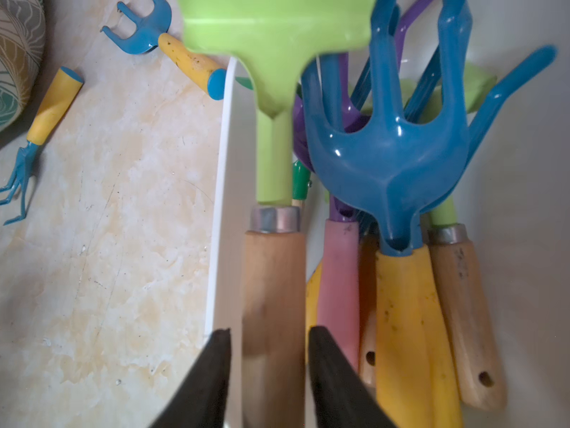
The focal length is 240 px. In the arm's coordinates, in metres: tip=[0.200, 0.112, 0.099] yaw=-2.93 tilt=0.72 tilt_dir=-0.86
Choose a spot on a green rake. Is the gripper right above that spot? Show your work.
Green rake: pixel (273, 56)
Spot straight below the gripper: (267, 348)
Gap right in the picture ~ 0.012 m
Gap up in the picture ~ 0.099 m
Picture right, in the arm's axes = (cos(yaw), sin(yaw)) = (cos(-2.93), sin(-2.93)) = (-0.978, -0.210)
Picture up, in the arm's axes = (-sin(yaw), cos(yaw)) = (0.210, -0.978)
Move = gap right * picture right + gap up * picture up = 0.012 * (-0.978, -0.210) + 0.099 * (0.210, -0.978) = (0.009, -0.099) m
New position = tip + move = (0.200, 0.112) + (0.009, -0.099) = (0.209, 0.013) m
Length of the move = sqrt(0.009**2 + (-0.099)**2) = 0.099 m
Lined up (within 0.02 m)? 0.099 >= 0.02, so no
